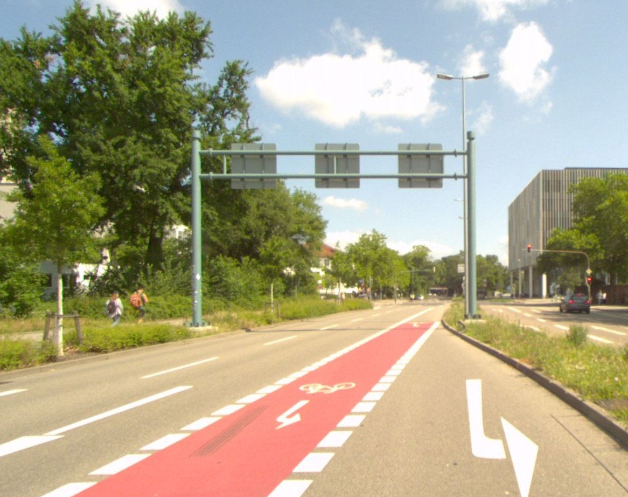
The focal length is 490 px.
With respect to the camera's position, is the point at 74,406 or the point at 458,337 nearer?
the point at 74,406

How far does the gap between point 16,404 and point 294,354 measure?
626 cm

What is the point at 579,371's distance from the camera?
6.57 m

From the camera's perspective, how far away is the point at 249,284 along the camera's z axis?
1592 inches

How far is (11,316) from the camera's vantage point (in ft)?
77.7

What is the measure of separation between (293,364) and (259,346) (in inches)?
201

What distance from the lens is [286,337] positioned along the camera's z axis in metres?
19.5

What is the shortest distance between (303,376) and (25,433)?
4460 mm

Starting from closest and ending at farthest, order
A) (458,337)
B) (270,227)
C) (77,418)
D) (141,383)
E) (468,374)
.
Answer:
1. (77,418)
2. (468,374)
3. (141,383)
4. (458,337)
5. (270,227)

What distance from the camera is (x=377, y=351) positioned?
44.8 feet

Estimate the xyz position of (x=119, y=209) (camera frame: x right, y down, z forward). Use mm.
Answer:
(-10214, -1983, 32012)

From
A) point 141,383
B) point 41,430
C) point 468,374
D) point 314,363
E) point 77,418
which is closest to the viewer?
point 41,430

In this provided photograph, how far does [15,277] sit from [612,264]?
177ft

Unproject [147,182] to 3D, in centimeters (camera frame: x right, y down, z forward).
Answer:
(-796, -326, 2909)

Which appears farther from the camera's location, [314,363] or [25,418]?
[314,363]

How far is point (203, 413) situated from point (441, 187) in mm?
14092

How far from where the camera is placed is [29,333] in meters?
21.3

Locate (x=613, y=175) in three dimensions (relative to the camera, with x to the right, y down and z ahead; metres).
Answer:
(35.35, -9.12, 52.29)

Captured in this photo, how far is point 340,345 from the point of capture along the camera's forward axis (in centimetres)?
1570

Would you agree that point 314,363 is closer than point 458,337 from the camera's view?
Yes

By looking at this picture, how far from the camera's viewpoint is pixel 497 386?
7.49 m

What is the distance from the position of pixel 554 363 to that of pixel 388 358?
4.62m

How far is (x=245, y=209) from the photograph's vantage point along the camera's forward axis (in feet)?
124
